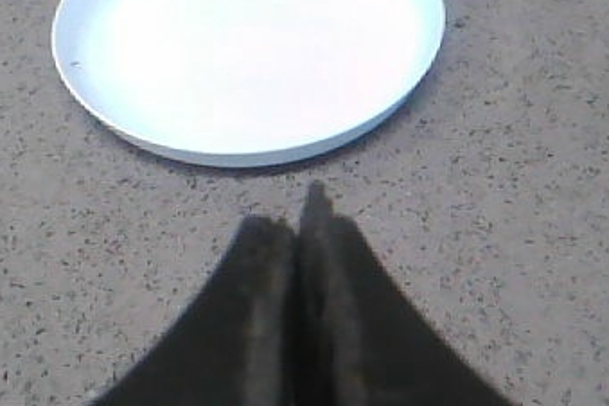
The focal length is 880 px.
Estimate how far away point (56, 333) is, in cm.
32.0
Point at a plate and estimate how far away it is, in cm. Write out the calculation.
Location: (254, 33)
Edges: (52, 35), (441, 35)
Apparent span = 441 - 52 = 389 px
Real span ≈ 18.2 cm
Depth = focal length * real span / apparent span = 880 * 18.2 / 389 = 41.2 cm
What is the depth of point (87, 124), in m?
0.398
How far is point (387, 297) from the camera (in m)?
0.097
